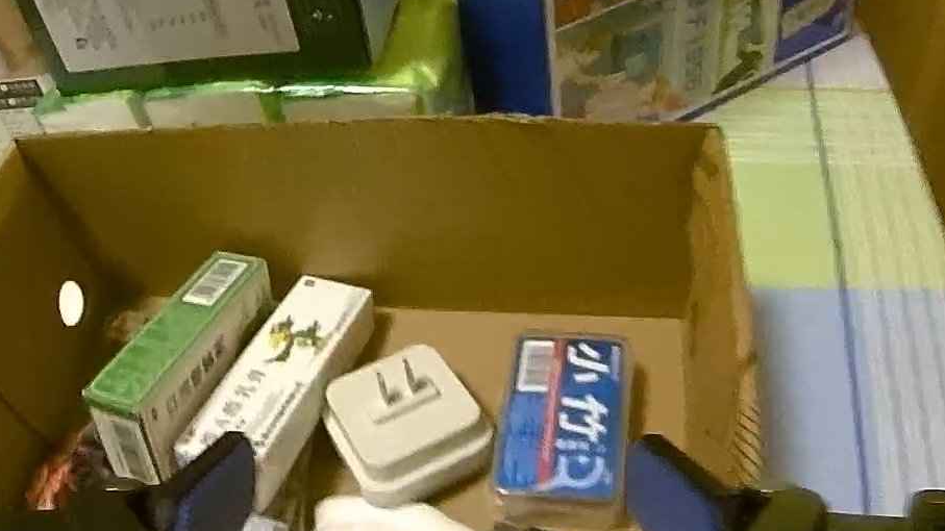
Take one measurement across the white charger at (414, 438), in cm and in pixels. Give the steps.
Real size ≈ 6.4 cm
Endpoints: (376, 362), (441, 491)
Size in the image = √((441 - 376)² + (491 - 362)²) = 144 px
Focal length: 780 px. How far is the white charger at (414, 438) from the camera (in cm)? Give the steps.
Distance = focal length · real size / size in the image = 780 · 6.4 / 144 = 34.7 cm
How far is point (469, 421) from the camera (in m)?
0.323
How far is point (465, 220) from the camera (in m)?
0.347
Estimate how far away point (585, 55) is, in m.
0.397
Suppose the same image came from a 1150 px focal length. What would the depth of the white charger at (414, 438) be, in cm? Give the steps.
Distance = focal length · real size / size in the image = 1150 · 6.4 / 144 = 51.1 cm
